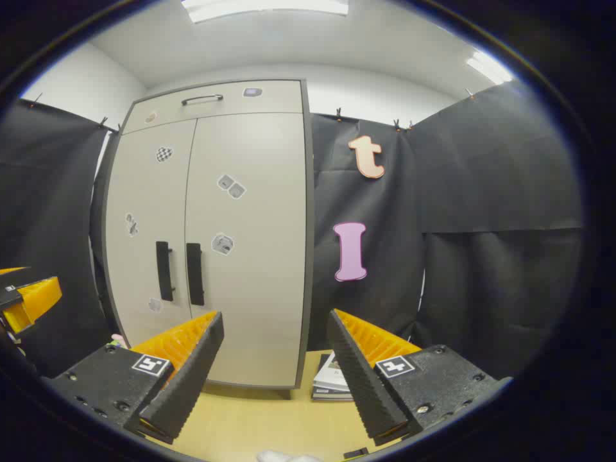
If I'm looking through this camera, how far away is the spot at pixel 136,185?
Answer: about 0.358 m
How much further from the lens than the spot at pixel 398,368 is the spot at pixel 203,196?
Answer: about 0.314 m
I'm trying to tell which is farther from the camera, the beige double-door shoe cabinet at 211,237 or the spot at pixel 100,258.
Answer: the spot at pixel 100,258
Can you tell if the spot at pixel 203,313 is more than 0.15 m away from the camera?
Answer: yes
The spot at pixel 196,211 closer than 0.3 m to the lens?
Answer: no
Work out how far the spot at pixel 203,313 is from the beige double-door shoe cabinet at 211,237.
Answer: about 0.197 m
